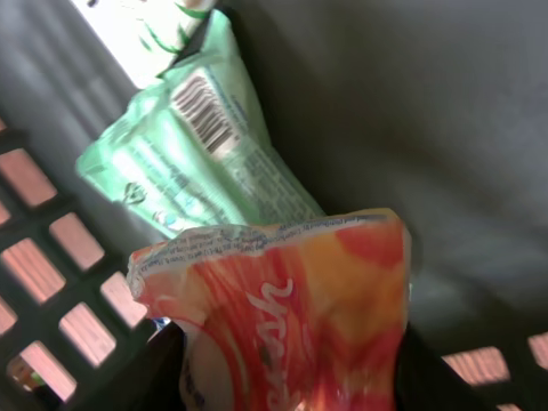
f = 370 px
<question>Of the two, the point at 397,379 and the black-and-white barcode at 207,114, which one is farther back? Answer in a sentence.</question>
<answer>Between the point at 397,379 and the black-and-white barcode at 207,114, the one lying at greater depth is the black-and-white barcode at 207,114.</answer>
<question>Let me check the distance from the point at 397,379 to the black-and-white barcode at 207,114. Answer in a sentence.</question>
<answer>From the point at 397,379 to the black-and-white barcode at 207,114 it is 10.1 cm.</answer>
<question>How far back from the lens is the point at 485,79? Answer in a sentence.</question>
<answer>Along the camera's viewing axis, the point at 485,79 is 11.9 cm out.</answer>
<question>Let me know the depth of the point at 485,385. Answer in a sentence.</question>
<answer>From the viewpoint of this photo, the point at 485,385 is 12.9 cm away.</answer>
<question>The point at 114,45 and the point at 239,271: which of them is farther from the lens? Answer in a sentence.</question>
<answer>Of the point at 114,45 and the point at 239,271, the more remote from the camera is the point at 114,45.</answer>
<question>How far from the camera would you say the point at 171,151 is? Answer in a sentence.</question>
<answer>The point at 171,151 appears at a camera distance of 13.4 cm.</answer>
